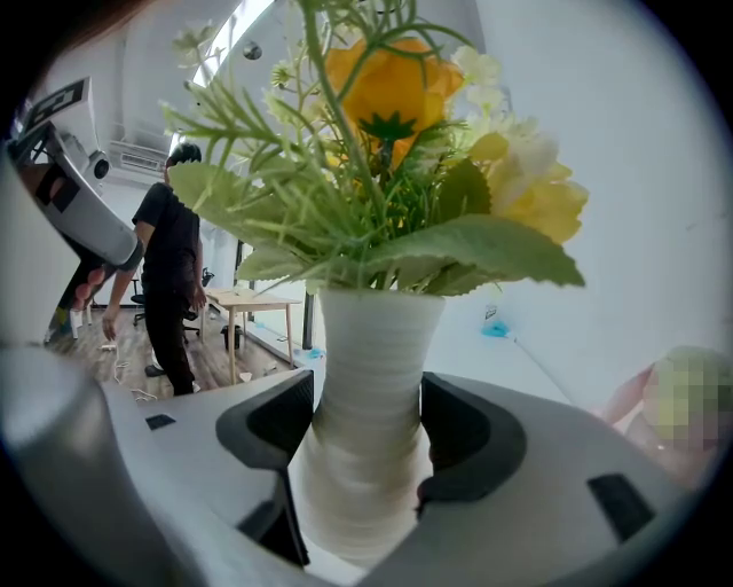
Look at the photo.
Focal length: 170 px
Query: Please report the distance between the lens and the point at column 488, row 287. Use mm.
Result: I'd say 833 millimetres.
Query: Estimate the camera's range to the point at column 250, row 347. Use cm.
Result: 178.5 centimetres.
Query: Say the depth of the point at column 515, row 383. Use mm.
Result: 297 millimetres.
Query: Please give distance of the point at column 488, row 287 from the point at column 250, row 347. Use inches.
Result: Around 93.7 inches.
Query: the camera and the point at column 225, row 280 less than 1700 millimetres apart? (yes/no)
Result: no
